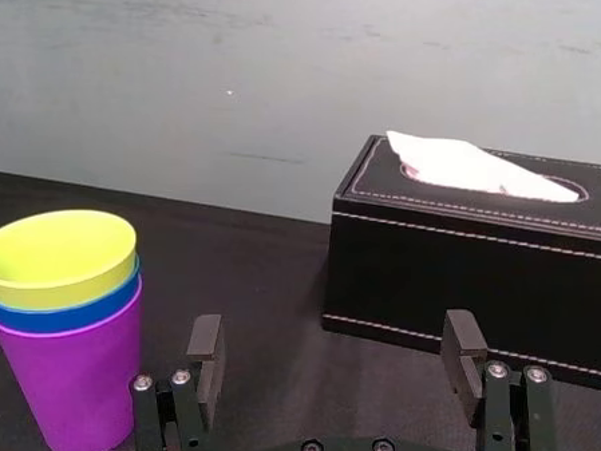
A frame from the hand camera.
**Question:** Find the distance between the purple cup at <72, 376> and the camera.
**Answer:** Approximately 21.7 centimetres.

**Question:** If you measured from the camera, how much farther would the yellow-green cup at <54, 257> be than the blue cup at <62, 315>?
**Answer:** By about 4.7 centimetres.

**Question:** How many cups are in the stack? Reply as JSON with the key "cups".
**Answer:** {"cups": 3}

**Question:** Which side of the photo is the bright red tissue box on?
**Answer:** The right, but it's black, not red.

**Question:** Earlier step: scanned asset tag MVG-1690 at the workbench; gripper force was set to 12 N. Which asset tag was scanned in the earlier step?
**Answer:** The asset tag scanned was MVG-1690.

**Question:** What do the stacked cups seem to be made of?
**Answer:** Plastic

